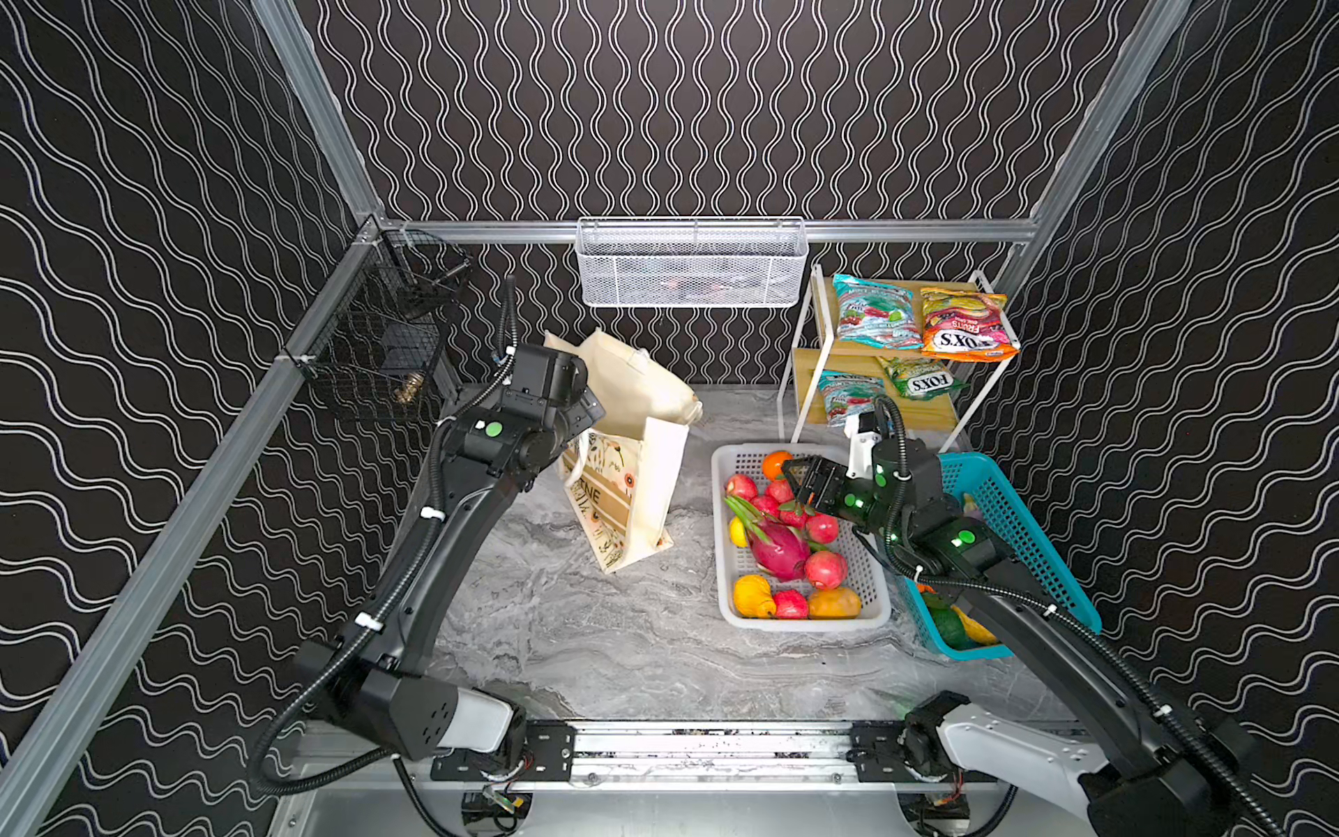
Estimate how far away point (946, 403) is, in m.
0.988
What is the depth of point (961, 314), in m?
0.810
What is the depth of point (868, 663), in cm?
84.6
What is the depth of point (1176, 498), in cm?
67.7
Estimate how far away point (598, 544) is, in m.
0.970
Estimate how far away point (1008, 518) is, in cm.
92.7
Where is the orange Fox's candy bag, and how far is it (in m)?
(959, 325), 0.801 m
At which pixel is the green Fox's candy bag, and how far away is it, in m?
(916, 379), 0.978 m
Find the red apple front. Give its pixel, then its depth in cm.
(787, 604), 83.3 cm
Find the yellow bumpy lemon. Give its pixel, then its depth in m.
(752, 596), 0.844 m
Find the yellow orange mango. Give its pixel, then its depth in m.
(841, 602), 0.843 m
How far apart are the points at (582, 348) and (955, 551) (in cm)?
65.6
